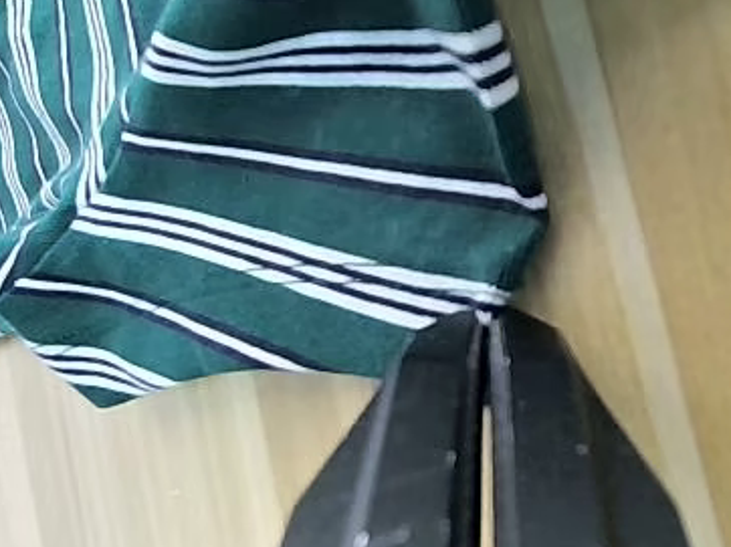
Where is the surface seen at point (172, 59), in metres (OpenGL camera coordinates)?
(-0.032, 0.036, -0.110)

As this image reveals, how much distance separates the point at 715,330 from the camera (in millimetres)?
79

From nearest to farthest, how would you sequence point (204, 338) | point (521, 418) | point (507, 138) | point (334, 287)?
point (521, 418) → point (507, 138) → point (334, 287) → point (204, 338)

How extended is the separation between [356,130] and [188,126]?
3.6 cm

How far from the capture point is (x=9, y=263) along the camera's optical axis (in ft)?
0.55

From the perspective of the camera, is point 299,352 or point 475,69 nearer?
point 475,69

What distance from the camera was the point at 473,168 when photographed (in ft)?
0.30

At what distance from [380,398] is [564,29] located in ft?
0.20

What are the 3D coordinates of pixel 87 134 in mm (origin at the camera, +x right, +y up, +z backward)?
(-72, 37, -178)

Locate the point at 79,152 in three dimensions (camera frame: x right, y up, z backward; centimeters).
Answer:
(-7.6, 3.3, -18.2)

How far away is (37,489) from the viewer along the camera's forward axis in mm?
245

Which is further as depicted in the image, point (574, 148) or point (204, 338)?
point (204, 338)

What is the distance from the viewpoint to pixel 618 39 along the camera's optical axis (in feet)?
0.27

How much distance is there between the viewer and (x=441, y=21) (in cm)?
8.5

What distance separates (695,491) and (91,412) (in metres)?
0.18

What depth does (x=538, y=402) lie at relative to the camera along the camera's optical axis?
0.227 ft

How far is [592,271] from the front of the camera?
91 millimetres

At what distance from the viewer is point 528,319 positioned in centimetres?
9.0

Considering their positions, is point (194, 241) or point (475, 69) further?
point (194, 241)

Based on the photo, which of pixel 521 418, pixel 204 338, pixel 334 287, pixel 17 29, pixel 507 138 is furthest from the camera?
pixel 17 29

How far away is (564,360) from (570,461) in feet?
0.10

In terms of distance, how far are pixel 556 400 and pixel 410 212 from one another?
4.2 centimetres

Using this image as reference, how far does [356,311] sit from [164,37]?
0.183 ft
